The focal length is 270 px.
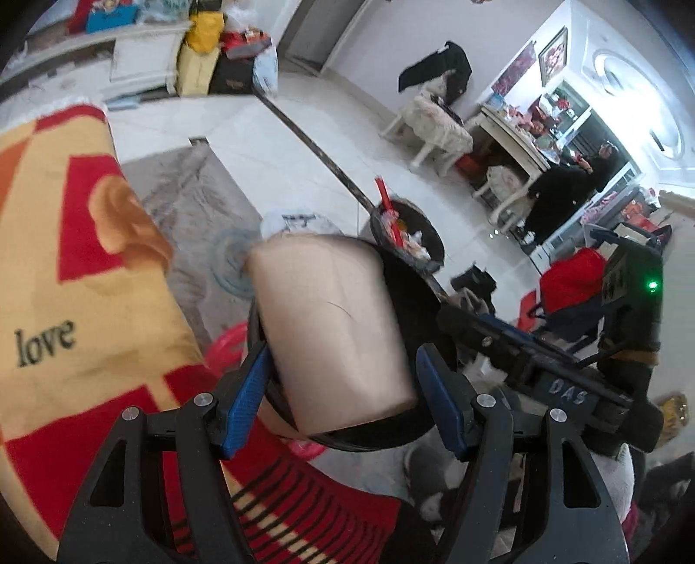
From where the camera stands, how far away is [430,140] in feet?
5.197

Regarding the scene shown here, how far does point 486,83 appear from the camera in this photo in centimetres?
153.5

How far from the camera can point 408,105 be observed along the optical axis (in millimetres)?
1619

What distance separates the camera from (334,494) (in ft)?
0.441

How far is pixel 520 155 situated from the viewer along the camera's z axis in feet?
5.591

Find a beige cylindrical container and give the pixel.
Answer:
(329,320)

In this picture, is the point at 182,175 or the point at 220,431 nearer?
the point at 220,431

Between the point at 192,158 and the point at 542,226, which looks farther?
the point at 542,226

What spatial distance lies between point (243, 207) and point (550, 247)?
404.3 centimetres

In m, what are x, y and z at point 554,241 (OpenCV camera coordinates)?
(3.131, -0.622, 3.055)

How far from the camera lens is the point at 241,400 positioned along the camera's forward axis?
79 millimetres

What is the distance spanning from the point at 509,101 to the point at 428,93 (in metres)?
1.275

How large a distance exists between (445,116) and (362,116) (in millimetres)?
854

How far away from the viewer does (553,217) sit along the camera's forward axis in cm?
170.8

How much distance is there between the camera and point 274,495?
108 millimetres

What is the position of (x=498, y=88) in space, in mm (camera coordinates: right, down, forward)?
(1407, -1773, 1638)

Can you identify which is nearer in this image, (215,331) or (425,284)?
(425,284)

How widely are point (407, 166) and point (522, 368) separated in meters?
1.982
